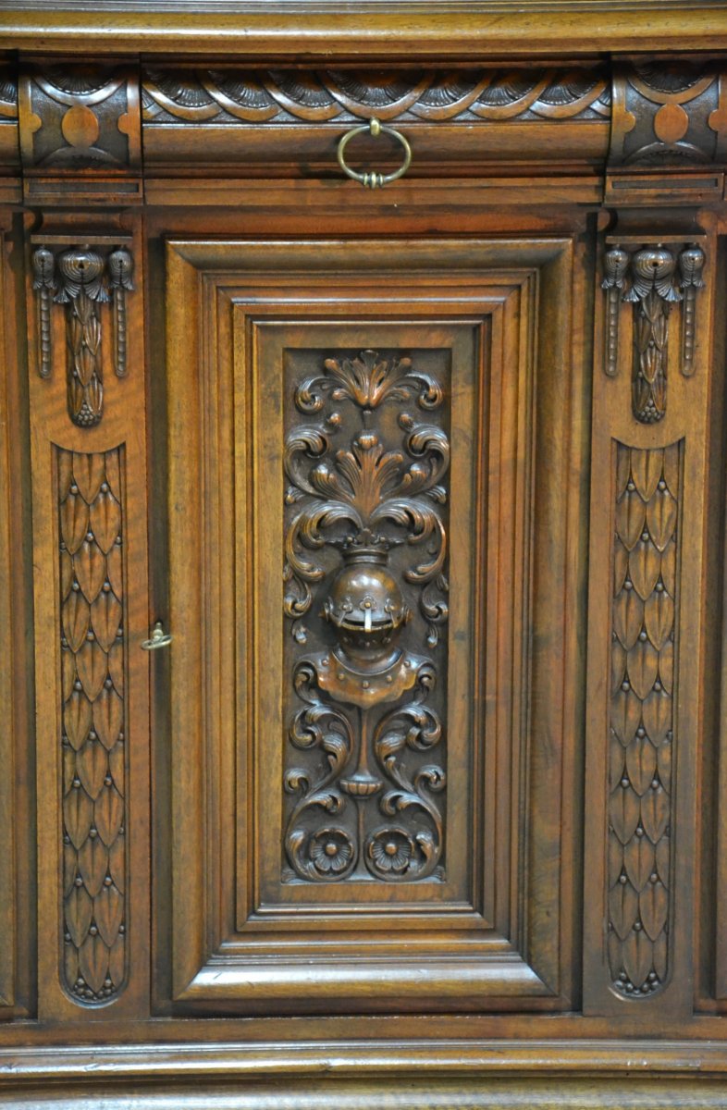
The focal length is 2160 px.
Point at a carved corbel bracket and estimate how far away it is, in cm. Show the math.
Pixel: (650, 314)
Edge pixels: (646, 423), (655, 243)
Size in pixels = √((655 − 646)² + (423 − 243)²) = 180 px
Actual size ≈ 13.0 cm
Depth = focal length × actual size ÷ size in pixels = 2160 × 13.0 ÷ 180 = 156.0 cm
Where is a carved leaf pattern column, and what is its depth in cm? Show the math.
Pixel: (644, 718)
Edge pixels: (634, 993), (648, 451)
Size in pixels = √((648 − 634)² + (993 − 451)²) = 542 px
Actual size ≈ 40.3 cm
Depth = focal length × actual size ÷ size in pixels = 2160 × 40.3 ÷ 542 = 160.6 cm
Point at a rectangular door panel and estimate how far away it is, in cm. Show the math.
Pixel: (367, 628)
Edge pixels: (367, 245), (367, 1005)
Size in pixels = 1005 − 245 = 760 px
Actual size ≈ 56.4 cm
Depth = focal length × actual size ÷ size in pixels = 2160 × 56.4 ÷ 760 = 160.3 cm
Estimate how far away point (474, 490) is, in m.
1.595
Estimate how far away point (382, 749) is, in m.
1.617
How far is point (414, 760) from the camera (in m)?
1.624
